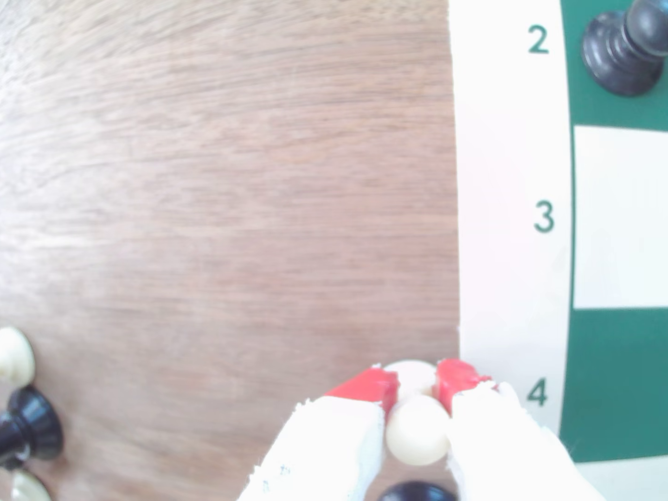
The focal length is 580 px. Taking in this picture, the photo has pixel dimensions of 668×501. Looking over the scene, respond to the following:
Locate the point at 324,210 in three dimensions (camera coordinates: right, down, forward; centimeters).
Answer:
(-0.2, -0.8, 12.0)

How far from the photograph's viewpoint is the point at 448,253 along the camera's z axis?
115mm

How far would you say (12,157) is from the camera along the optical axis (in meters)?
0.141

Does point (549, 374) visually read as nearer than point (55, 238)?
Yes

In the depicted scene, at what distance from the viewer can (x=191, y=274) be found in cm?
12.9

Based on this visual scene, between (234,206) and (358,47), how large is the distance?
4.4cm

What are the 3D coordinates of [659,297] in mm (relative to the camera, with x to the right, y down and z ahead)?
(69, 10, 105)

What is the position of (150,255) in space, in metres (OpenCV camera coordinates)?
(-0.045, 0.001, 0.132)

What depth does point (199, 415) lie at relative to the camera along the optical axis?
13.4cm

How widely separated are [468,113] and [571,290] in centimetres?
4.2

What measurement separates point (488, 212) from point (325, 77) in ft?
0.145

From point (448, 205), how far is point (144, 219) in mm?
71

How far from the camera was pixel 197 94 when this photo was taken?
12.4cm

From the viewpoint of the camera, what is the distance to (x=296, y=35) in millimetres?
117

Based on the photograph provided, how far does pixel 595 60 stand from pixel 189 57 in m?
0.090

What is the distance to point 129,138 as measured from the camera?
0.425 feet

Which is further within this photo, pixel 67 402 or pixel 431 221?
pixel 67 402

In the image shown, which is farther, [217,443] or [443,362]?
[217,443]

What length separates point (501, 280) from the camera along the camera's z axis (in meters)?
0.113

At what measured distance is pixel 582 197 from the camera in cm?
10.7
